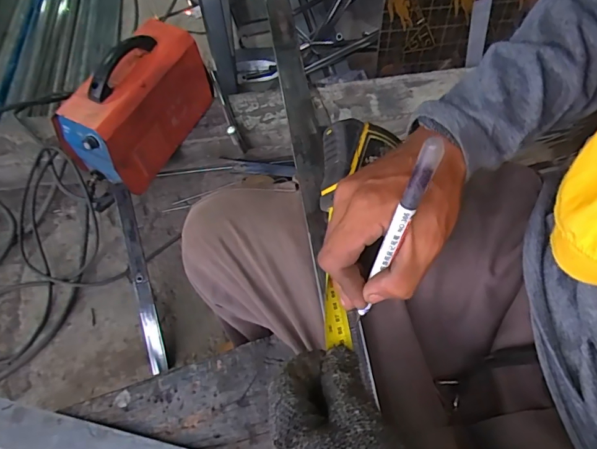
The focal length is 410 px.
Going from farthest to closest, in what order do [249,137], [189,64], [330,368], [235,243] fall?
[249,137], [189,64], [235,243], [330,368]

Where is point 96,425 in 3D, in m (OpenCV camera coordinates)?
(-0.206, 0.204, 0.416)

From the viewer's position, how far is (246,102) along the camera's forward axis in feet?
3.46

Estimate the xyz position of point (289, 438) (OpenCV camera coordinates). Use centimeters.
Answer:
(-0.6, 13.6, 26.0)

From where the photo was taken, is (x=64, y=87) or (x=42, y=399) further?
(x=64, y=87)

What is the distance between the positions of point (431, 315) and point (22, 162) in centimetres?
102.0

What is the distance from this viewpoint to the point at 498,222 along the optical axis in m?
0.35

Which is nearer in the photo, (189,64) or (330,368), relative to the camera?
(330,368)

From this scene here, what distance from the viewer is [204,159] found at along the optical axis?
1.07 meters

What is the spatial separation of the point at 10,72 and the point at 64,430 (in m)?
1.67

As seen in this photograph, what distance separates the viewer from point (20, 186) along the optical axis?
1052mm

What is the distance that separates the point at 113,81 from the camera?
0.80 metres

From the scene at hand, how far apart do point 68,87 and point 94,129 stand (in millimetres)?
1146

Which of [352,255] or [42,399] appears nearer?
[352,255]

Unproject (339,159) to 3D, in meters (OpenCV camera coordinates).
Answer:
(0.035, -0.055, 0.348)

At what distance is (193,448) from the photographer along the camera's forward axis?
0.41m

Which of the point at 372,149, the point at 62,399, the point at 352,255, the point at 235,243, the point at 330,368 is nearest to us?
the point at 352,255

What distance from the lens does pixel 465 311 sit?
0.36 m

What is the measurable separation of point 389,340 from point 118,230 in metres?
0.84

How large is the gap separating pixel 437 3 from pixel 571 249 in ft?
3.34

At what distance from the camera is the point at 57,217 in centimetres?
101.6

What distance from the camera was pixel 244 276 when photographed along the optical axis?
392 millimetres

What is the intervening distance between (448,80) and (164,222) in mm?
816
